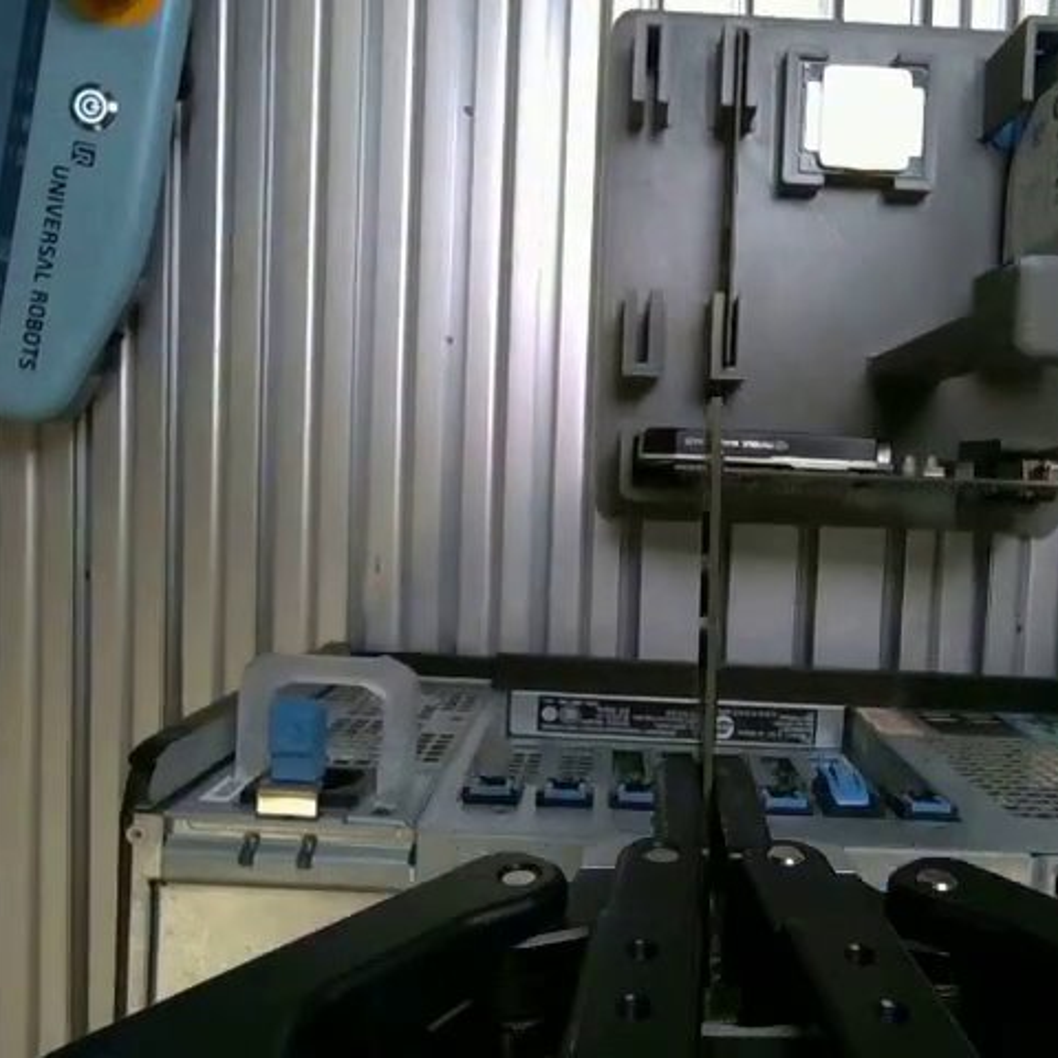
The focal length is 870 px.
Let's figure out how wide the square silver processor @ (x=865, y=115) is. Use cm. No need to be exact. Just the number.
5

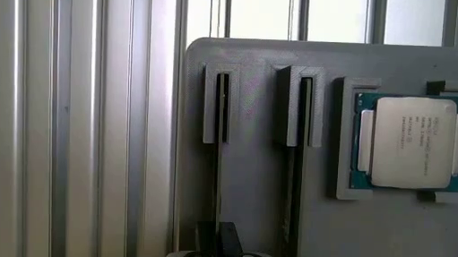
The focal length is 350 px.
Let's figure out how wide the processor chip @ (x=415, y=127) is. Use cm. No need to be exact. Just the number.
4

